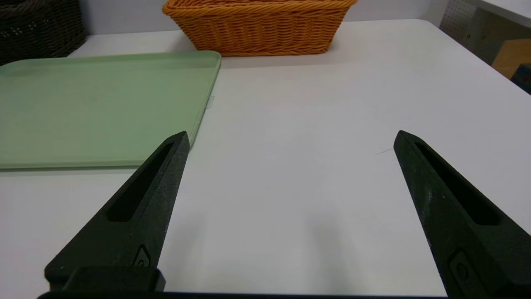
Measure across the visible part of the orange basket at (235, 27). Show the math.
Real size: about 24.2 cm
Opposite edges: (180, 28), (337, 28)
Size in pixels = 337 - 180 = 157 px
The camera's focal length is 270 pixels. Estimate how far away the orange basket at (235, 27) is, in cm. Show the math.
Distance = focal length * real size / size in pixels = 270 * 24.2 / 157 = 41.6 cm
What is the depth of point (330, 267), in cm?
18.0
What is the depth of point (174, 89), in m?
0.375
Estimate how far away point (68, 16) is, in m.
0.501
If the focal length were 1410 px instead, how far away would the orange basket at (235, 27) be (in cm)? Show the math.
Distance = focal length * real size / size in pixels = 1410 * 24.2 / 157 = 217.3 cm
